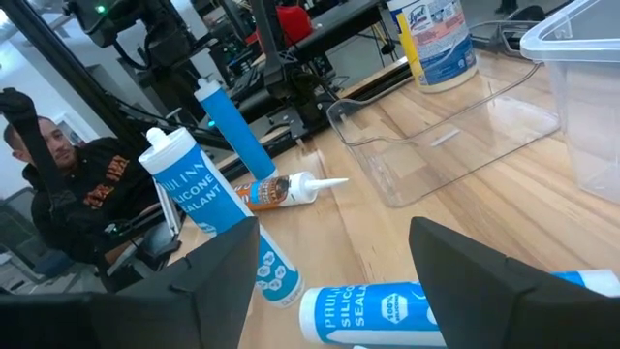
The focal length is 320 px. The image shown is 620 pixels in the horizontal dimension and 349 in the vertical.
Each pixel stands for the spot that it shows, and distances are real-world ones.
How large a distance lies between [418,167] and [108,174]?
4.916 ft

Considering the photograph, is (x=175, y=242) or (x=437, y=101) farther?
(x=175, y=242)

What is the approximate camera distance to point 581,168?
272mm

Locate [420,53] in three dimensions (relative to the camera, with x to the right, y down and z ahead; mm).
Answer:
(196, -214, 542)

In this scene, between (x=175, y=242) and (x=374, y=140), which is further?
(x=175, y=242)

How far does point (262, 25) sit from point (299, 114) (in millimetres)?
197

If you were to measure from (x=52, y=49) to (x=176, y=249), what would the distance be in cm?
43.8

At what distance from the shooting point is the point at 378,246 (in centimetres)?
35.3

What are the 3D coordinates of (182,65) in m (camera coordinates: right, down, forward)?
(-0.210, -0.188, 0.525)

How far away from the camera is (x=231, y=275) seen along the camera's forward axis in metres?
0.076

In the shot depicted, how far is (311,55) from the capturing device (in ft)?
3.201

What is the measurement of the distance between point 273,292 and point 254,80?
941mm

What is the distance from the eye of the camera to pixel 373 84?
2.410 feet

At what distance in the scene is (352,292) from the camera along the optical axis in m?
0.261

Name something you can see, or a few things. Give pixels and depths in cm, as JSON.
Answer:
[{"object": "person", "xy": [95, 182], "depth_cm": 140.9}]

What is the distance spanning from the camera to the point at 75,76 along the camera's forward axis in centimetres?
60.2

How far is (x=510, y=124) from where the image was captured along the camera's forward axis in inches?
15.86

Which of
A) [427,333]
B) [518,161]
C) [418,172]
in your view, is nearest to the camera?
[427,333]
